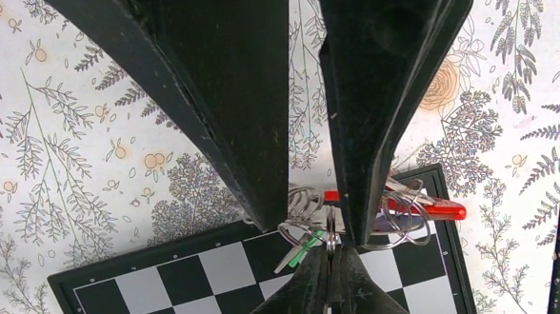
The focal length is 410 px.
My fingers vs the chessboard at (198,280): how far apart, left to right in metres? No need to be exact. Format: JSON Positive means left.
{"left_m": 0.11}

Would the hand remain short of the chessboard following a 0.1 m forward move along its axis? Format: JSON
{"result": false}

